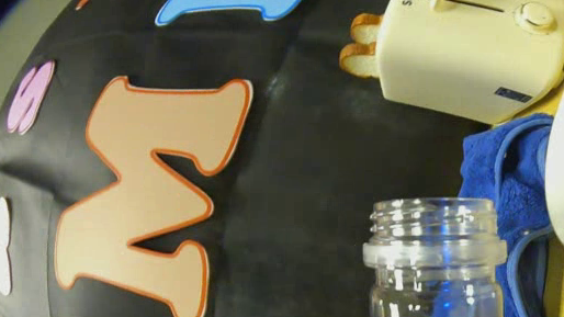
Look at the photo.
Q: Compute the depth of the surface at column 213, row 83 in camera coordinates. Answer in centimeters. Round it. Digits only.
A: 56
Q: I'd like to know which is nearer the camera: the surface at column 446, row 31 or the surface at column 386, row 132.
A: surface at column 446, row 31
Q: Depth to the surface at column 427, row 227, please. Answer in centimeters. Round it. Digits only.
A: 8
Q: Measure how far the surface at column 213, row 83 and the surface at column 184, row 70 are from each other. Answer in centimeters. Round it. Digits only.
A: 8
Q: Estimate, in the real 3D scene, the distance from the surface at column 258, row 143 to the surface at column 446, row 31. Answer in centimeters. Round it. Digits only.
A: 32
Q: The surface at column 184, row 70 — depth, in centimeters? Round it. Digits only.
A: 59
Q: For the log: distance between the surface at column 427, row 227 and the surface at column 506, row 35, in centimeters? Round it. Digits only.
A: 27
